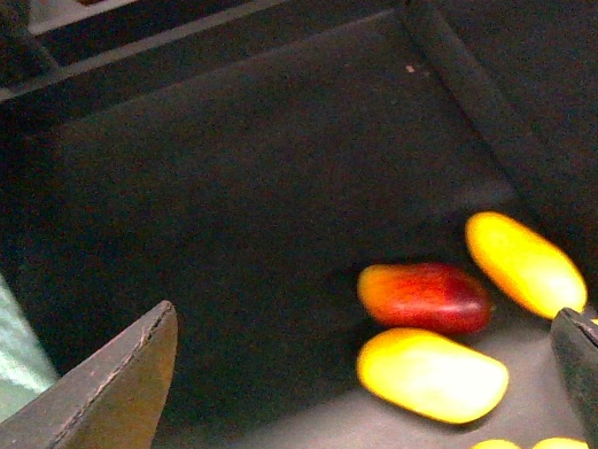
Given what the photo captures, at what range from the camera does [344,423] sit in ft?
1.323

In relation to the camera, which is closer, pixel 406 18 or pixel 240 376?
pixel 240 376

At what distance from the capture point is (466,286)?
408 mm

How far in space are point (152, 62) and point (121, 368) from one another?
656 mm

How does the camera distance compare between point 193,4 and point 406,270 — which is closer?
point 406,270

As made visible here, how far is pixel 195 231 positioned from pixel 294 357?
0.204 meters

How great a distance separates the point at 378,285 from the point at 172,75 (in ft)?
1.474

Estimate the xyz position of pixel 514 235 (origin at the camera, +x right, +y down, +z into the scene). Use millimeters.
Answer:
(207, 11, 426)

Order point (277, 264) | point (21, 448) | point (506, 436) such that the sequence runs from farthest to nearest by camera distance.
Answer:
point (277, 264), point (506, 436), point (21, 448)

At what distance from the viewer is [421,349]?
38.3cm

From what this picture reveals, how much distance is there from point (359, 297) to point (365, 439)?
131mm

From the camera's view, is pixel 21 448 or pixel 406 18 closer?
pixel 21 448

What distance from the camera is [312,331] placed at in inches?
17.89

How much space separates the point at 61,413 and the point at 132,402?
0.015 metres

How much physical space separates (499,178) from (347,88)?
0.243 meters

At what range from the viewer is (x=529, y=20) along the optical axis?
2.049 ft

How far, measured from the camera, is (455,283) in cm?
41.0

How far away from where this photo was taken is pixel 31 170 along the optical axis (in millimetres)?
656

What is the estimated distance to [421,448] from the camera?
37.8 centimetres

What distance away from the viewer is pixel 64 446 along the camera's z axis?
6.5 centimetres

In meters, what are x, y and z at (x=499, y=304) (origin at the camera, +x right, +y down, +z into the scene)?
(0.193, 0.078, 0.429)

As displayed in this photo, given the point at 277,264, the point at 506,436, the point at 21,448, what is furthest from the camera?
the point at 277,264

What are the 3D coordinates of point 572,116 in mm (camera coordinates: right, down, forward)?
(331, -131, 530)
